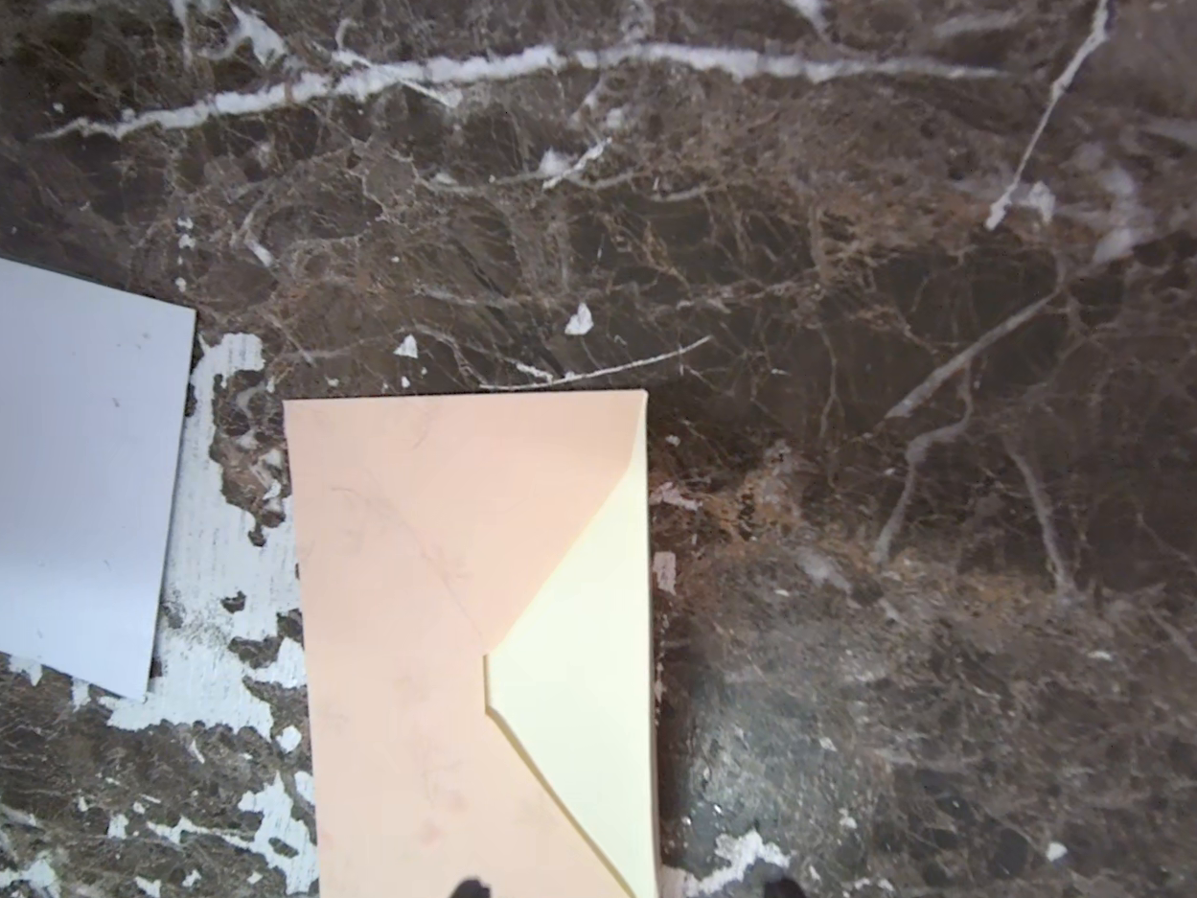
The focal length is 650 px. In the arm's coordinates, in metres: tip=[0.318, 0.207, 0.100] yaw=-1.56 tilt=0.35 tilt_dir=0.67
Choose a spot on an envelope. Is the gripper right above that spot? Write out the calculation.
Envelope: pixel (471, 503)
Going straight down, the gripper lands at: (685, 620)
Gap right in the picture ≈ -0.064 m
Gap up in the picture ≈ 0.029 m
Picture right, in the arm's axes = (cos(yaw), sin(yaw)) = (cos(-1.56), sin(-1.56)) = (0.011, -1.000)
Picture up, in the arm's axes = (-sin(yaw), cos(yaw)) = (1.000, 0.011)
Move = gap right * picture right + gap up * picture up = -0.064 * (0.011, -1.000) + 0.029 * (1.000, 0.011) = (0.028, 0.064) m
Goal = tip + move = (0.318, 0.207) + (0.028, 0.064) = (0.346, 0.271) m
Length of the move = sqrt(0.028^2 + 0.064^2) = 0.070 m
Lined up (within 0.02 m)? 0.070 >= 0.02, so no
